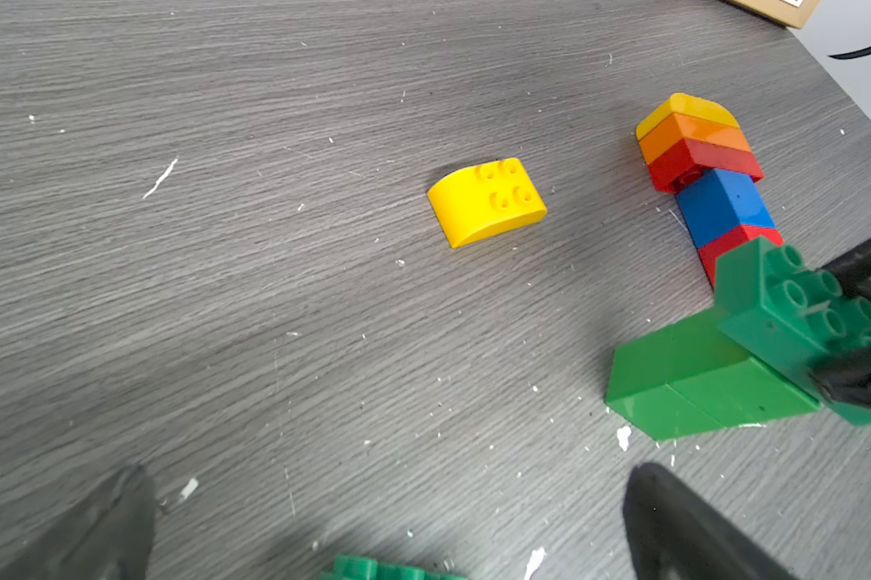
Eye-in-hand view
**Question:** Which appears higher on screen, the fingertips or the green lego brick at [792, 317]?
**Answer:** the green lego brick at [792, 317]

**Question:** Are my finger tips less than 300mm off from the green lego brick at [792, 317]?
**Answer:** yes

